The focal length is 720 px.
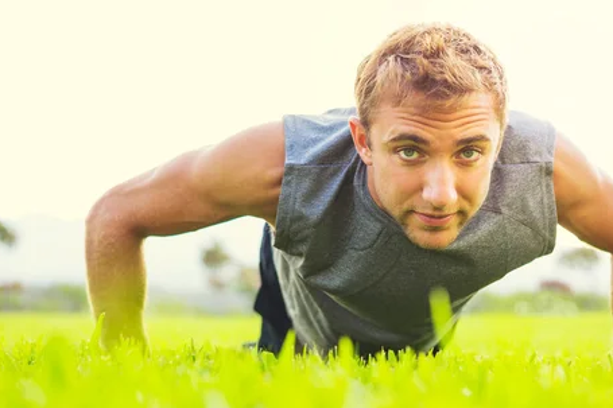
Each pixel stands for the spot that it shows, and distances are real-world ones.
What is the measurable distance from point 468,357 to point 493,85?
140 cm

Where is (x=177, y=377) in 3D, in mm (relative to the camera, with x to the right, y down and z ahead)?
(-332, 447, 1865)

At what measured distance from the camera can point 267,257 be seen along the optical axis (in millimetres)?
5074

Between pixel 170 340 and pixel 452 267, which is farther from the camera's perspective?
pixel 170 340

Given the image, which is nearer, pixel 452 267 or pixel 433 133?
pixel 433 133

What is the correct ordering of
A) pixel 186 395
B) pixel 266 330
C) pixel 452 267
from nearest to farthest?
1. pixel 186 395
2. pixel 452 267
3. pixel 266 330

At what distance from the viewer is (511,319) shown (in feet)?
57.7

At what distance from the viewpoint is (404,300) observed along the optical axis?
3.92 metres

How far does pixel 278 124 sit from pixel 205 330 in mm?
8697

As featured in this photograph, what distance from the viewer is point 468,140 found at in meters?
3.13

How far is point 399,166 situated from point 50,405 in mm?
2202

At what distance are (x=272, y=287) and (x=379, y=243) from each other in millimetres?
1784

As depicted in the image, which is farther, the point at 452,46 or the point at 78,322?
the point at 78,322

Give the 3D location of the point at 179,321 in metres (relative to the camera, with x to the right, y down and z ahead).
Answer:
(-3.27, 3.03, 18.76)

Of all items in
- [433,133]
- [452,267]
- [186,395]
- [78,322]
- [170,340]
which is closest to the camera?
[186,395]

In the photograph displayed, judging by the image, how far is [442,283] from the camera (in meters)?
3.78

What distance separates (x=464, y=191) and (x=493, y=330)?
880cm

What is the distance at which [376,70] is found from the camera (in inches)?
138

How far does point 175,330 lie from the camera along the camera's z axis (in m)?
11.6

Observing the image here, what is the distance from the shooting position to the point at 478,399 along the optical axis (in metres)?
1.54

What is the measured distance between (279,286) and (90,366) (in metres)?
3.20

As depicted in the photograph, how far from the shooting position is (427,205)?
124 inches

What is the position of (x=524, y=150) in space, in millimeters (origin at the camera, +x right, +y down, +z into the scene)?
(1112, -275, 3650)
